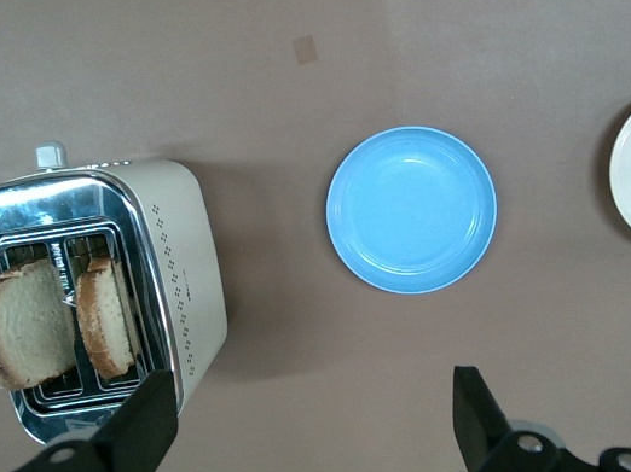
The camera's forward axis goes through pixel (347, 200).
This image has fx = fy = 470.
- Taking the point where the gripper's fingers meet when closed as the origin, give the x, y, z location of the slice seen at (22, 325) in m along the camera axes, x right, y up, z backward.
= (-0.255, -0.040, -0.215)
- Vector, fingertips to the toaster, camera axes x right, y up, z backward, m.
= (-0.168, 0.052, -0.227)
